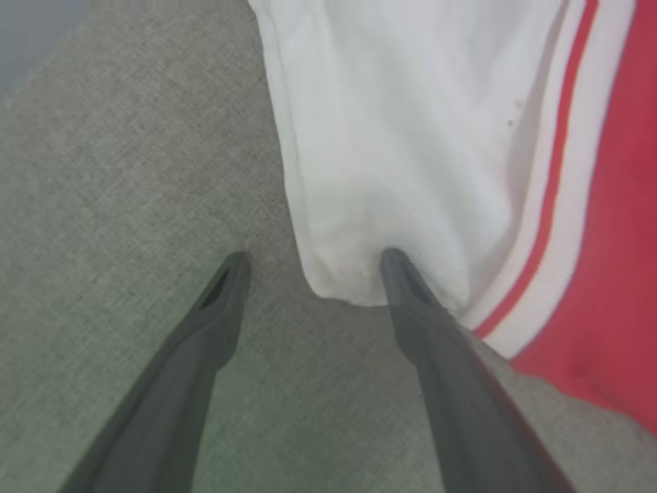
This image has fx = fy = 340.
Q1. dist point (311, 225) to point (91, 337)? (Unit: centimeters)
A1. 7.4 cm

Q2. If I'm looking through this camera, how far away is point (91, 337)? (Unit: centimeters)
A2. 10.0 cm

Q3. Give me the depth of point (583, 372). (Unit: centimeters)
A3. 10.0 cm

